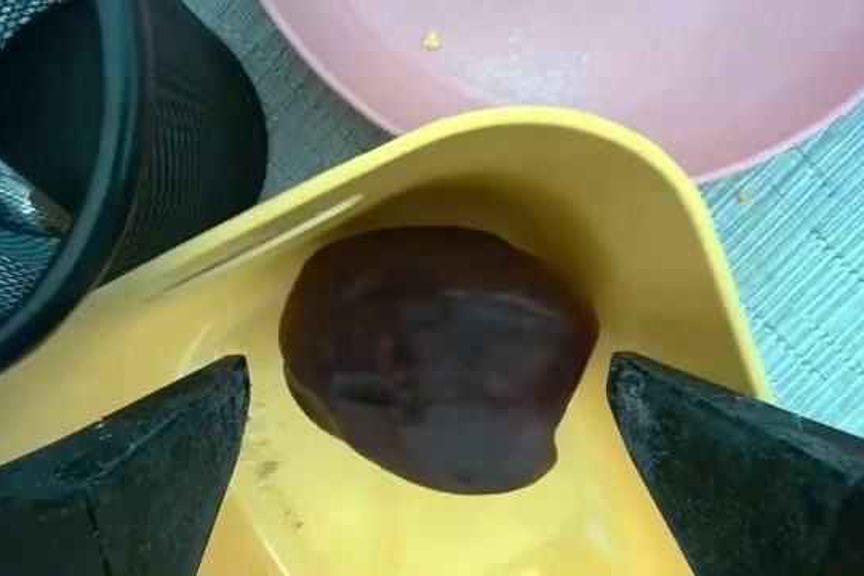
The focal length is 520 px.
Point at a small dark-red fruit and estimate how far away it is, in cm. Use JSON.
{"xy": [439, 356], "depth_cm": 11.0}
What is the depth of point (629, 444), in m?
0.099
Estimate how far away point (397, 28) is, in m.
0.134
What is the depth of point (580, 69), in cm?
14.3
